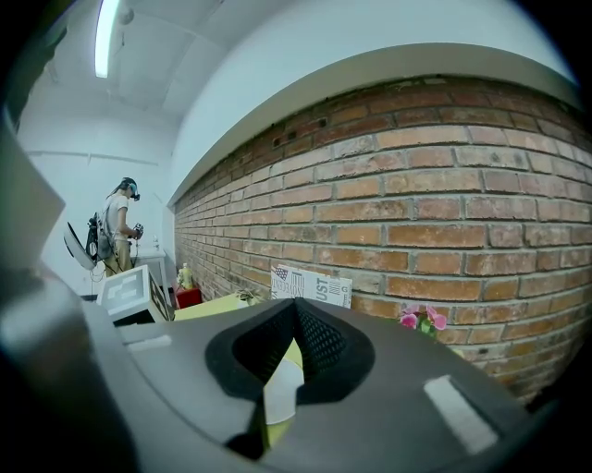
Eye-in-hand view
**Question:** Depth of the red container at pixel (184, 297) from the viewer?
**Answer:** 91.7 cm

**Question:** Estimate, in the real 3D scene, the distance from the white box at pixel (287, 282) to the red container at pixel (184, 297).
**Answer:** 110.7 cm

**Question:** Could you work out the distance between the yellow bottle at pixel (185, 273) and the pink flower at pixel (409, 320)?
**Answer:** 138.5 cm

